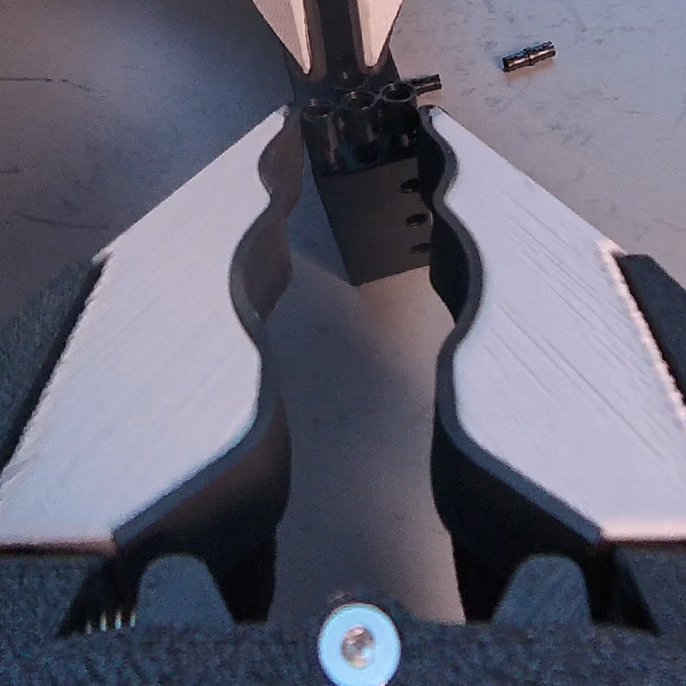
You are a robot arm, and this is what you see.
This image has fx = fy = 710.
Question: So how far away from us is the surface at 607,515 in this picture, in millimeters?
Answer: 69 mm

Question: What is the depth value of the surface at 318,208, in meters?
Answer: 0.207 m

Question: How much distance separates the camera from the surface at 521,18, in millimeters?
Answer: 217 mm

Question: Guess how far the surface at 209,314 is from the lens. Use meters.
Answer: 0.088 m

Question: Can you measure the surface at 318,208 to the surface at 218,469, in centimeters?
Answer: 14.4 cm

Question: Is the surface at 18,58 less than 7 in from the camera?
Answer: no

